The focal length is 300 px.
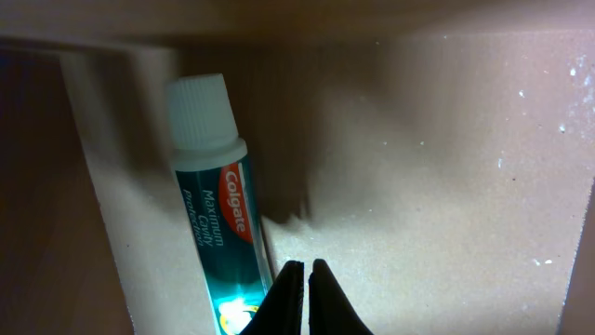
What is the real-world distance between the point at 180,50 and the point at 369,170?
70 millimetres

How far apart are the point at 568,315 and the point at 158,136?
0.591 feet

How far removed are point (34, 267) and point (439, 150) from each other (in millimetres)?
126

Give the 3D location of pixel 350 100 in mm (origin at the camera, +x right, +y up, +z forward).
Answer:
(16, 22, 96)

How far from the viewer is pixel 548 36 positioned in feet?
0.32

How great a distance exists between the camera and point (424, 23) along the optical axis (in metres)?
0.09

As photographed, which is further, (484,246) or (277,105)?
(484,246)

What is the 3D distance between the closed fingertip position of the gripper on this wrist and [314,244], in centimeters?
1.7

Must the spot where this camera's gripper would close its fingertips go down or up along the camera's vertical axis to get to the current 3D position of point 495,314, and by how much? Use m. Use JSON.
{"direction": "down", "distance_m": 0.030}

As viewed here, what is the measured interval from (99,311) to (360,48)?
119 mm

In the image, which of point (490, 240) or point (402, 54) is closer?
point (402, 54)

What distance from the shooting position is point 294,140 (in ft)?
0.32

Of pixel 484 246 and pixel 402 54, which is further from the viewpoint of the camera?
pixel 484 246

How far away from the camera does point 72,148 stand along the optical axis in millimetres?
87

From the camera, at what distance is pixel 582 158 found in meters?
0.11

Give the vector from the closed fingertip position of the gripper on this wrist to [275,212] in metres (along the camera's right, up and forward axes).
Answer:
(-0.007, 0.018, 0.010)

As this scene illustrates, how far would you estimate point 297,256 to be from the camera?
0.364 feet

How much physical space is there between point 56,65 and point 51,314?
0.07 meters

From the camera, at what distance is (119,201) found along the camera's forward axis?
0.10m

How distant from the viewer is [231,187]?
0.08 meters

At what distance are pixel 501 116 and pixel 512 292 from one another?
0.08 m

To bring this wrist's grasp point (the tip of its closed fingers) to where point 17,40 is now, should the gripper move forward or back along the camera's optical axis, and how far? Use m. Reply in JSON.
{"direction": "back", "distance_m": 0.017}

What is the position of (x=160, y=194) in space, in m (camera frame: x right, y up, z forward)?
(-0.045, -0.008, 0.097)

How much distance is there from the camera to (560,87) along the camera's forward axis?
0.10 metres

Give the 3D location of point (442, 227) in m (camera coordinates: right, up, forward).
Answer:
(0.055, -0.023, 0.115)
